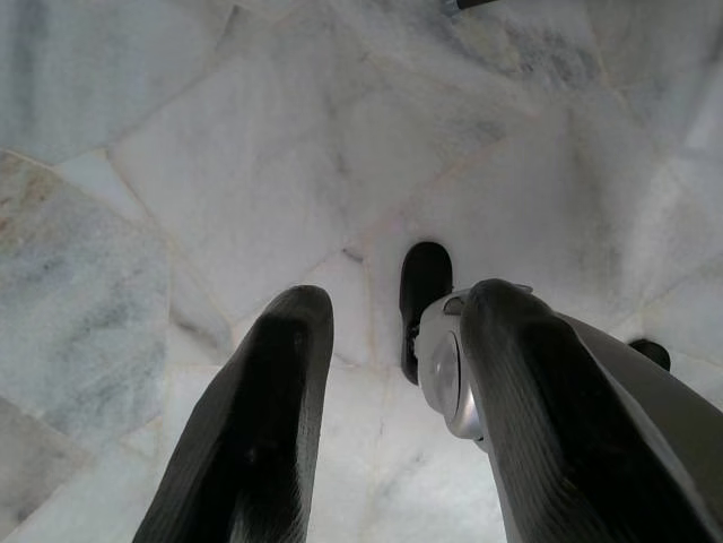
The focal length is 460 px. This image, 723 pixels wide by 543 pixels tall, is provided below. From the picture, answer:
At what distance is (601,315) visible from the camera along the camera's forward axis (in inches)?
25.23

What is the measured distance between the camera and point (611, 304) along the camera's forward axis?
2.101 ft

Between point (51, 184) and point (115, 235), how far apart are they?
11.8 centimetres

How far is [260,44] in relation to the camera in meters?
0.64

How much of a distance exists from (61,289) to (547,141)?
0.72 metres

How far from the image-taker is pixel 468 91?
0.63m

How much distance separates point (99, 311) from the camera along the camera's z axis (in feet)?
2.18

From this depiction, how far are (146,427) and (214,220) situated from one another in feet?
1.04

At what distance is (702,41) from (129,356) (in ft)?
3.00

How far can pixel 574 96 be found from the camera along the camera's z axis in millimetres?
629

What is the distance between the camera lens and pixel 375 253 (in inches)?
25.31

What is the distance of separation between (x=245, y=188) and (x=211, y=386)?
1.993 feet

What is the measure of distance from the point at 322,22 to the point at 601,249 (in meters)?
0.50

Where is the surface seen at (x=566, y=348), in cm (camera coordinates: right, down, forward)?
(3.0, 1.2, 6.8)

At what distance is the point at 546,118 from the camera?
0.63 m

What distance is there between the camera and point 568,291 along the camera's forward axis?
639 millimetres

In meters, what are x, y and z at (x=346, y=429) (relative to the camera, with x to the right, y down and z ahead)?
(-0.026, 0.227, 0.655)

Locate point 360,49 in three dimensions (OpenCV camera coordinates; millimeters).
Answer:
(-5, -304, 633)
